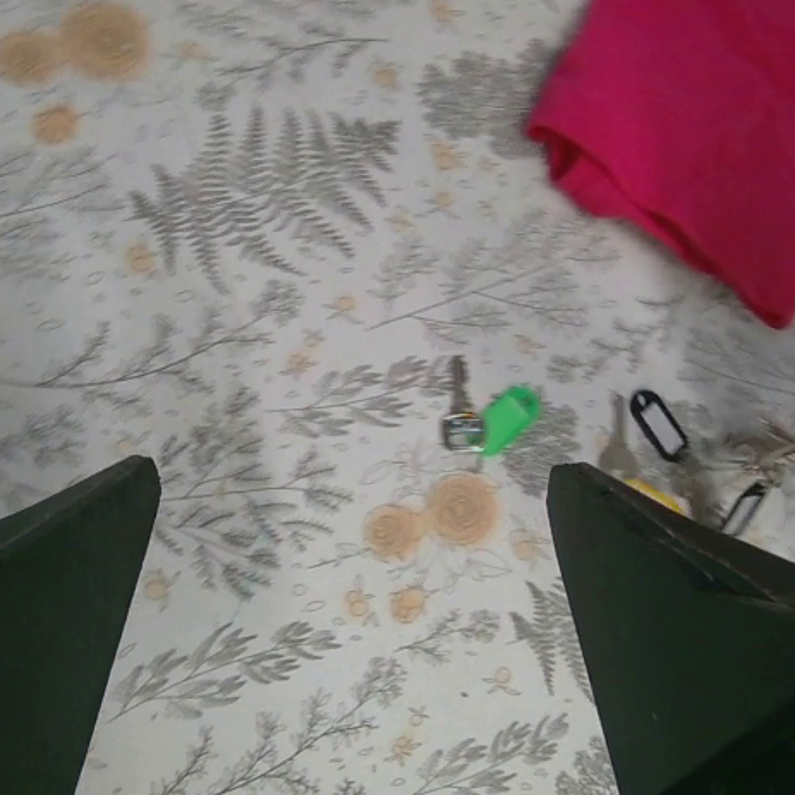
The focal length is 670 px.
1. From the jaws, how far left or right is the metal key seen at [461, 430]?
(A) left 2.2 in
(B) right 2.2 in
B
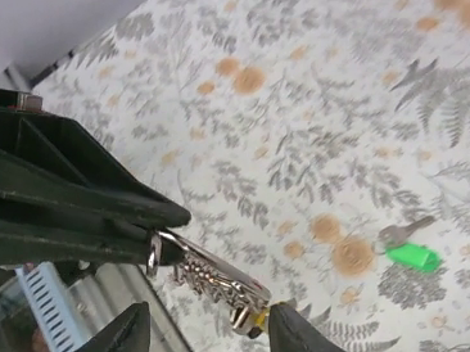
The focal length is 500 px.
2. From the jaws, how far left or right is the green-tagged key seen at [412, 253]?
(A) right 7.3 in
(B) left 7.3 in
A
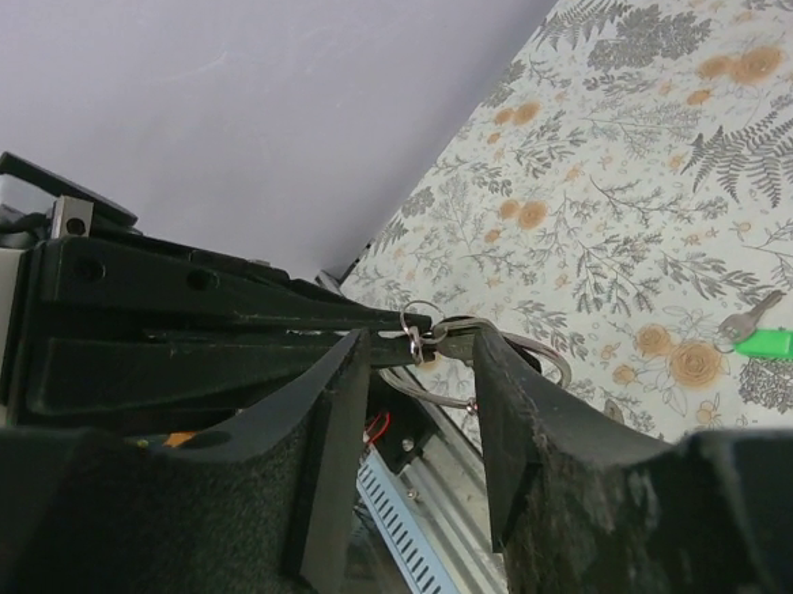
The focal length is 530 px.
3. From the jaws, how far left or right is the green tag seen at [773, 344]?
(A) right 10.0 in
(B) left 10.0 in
A
